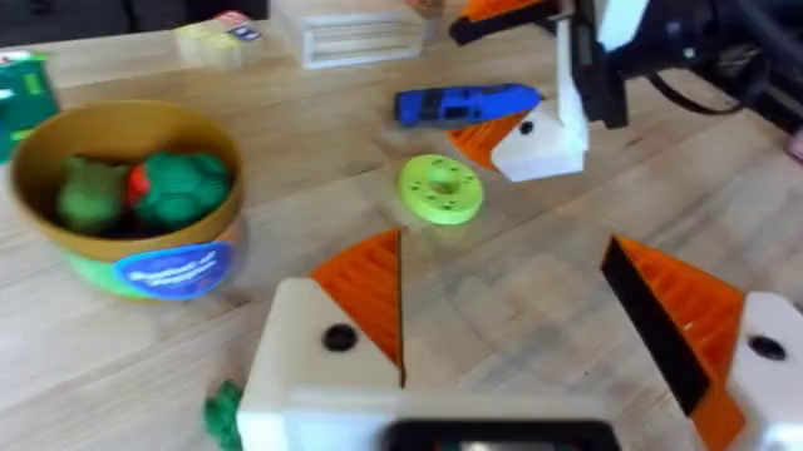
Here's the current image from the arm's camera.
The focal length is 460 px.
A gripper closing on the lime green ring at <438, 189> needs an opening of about 8.8 centimetres.
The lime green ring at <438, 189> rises 2.2 centimetres from the table.
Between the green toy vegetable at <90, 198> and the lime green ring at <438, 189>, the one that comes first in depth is the green toy vegetable.
